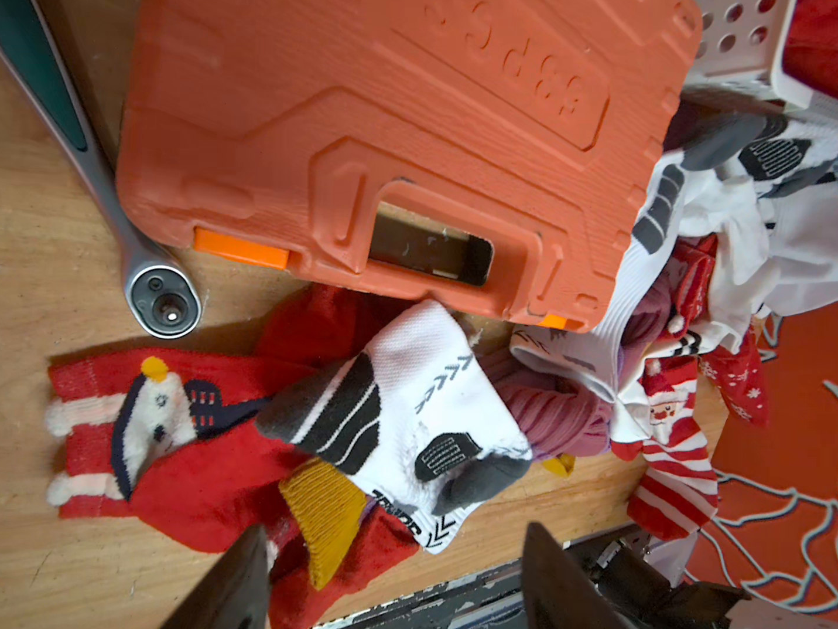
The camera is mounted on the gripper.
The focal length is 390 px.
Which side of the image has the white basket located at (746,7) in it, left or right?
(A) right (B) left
(A) right
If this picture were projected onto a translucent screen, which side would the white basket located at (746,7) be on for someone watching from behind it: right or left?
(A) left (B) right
(A) left
